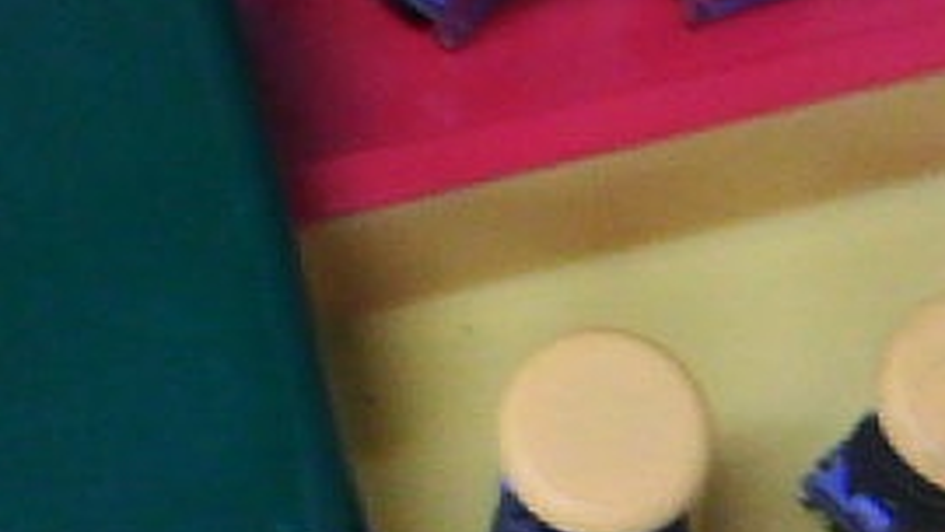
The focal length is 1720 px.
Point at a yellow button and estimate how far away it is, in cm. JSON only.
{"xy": [603, 421], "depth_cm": 29.7}
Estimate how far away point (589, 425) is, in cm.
29.7
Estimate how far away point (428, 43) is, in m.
0.411
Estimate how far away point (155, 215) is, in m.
0.325
